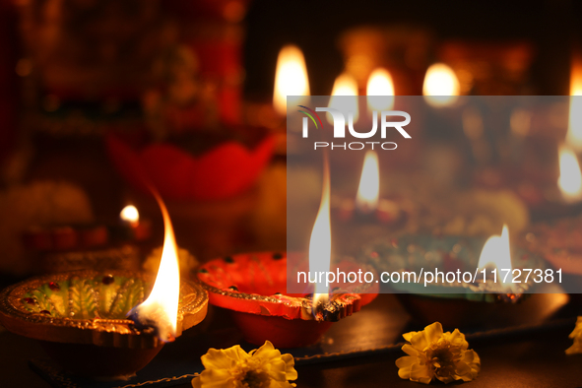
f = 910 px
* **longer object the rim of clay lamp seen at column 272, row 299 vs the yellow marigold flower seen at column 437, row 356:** the rim of clay lamp
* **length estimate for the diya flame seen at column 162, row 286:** 5.1 centimeters
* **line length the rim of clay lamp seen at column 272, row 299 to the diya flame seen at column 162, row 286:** 4.3 centimeters
